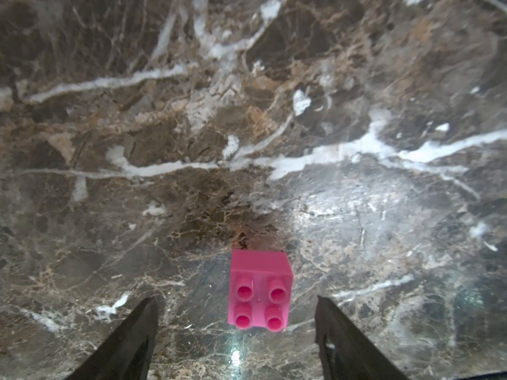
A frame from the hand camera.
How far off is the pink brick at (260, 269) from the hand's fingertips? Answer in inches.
about 0.8 in
